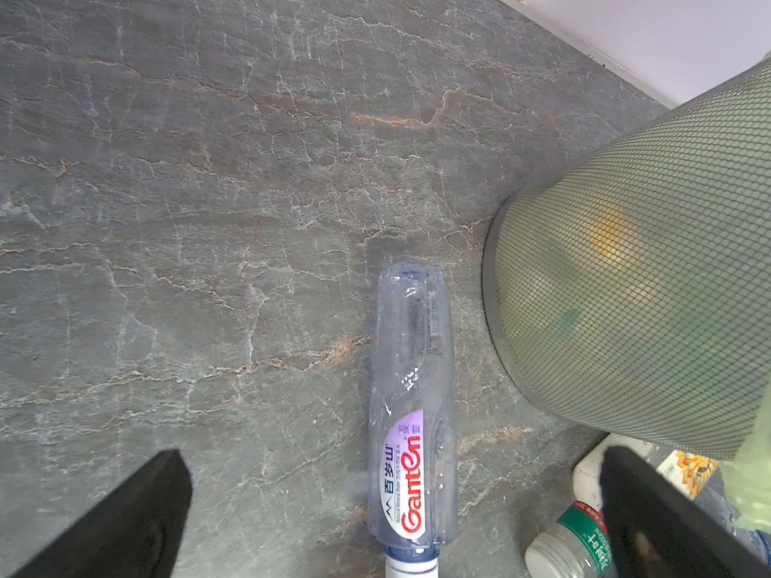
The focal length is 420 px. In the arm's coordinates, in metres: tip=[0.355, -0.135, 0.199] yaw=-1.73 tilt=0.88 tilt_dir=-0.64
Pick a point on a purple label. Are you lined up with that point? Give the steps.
Purple label: at (404, 508)
Spot straight below the gripper: (230, 412)
Offset right in the image ~ 0.090 m
Offset up in the image ~ -0.048 m
Image right, in the arm's axes = (cos(yaw), sin(yaw)) = (cos(-1.73), sin(-1.73)) = (-0.159, -0.987)
Image up, in the arm's axes = (-sin(yaw), cos(yaw)) = (0.987, -0.159)
Move = offset right * image right + offset up * image up = 0.090 * (-0.159, -0.987) + (-0.048) * (0.987, -0.159) = (-0.062, -0.081) m
Target = tip + move = (0.355, -0.135) + (-0.062, -0.081) = (0.293, -0.216) m
Distance to move = sqrt((-0.062)**2 + (-0.081)**2) = 0.102 m
Lined up (within 0.02 m)? 0.102 >= 0.02, so no
